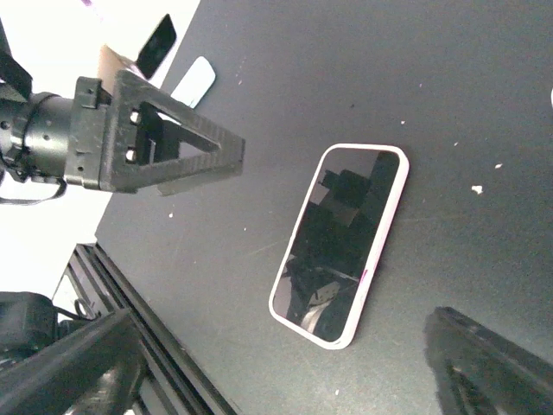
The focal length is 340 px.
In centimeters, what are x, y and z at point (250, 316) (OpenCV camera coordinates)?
(-2.1, 9.7, 30.4)

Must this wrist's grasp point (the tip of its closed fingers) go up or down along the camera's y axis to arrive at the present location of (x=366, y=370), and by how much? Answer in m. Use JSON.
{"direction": "down", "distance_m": 0.073}

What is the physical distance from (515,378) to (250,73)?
439mm

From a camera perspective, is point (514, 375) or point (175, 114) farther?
point (175, 114)

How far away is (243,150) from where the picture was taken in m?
0.21

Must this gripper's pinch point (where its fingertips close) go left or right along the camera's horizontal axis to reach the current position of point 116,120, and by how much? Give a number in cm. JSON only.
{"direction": "left", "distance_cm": 8.7}

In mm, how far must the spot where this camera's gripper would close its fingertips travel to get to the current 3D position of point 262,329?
207

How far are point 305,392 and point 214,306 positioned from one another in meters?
0.13

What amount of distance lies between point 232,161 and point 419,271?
0.455 ft

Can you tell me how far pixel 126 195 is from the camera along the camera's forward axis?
0.59 m

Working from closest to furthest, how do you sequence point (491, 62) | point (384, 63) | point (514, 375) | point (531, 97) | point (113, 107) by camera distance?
point (514, 375) < point (113, 107) < point (531, 97) < point (491, 62) < point (384, 63)

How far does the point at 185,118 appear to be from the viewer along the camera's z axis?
0.641 feet

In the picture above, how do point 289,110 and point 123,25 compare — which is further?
point 289,110

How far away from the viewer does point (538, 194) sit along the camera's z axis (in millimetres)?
188

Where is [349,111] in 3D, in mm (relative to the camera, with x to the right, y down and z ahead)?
(69, -87, 303)

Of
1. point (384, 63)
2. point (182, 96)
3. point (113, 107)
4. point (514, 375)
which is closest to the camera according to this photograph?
point (514, 375)

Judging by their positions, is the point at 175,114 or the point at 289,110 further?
the point at 289,110

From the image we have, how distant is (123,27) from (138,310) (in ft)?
1.12

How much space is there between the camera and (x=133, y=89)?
0.603 feet

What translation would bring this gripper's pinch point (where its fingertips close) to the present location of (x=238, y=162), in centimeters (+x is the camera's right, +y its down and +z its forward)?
(-2.4, -6.1, 11.1)

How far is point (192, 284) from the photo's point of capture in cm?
37.8

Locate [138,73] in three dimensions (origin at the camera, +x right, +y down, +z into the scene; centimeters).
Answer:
(-9.5, -9.6, 23.8)

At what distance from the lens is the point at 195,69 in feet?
1.76

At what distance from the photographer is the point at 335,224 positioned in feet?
0.86

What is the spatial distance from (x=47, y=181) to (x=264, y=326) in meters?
0.20

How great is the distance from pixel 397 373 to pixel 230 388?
153 mm

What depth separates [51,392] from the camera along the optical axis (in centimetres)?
6.1
